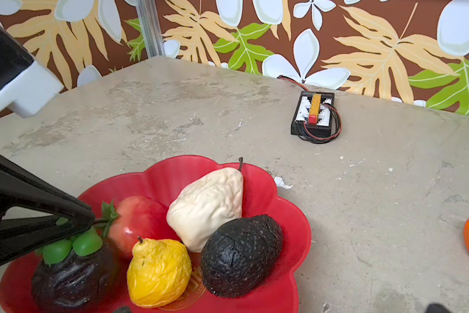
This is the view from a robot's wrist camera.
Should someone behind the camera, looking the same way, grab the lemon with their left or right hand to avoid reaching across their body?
left

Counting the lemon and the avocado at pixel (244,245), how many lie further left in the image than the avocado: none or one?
one

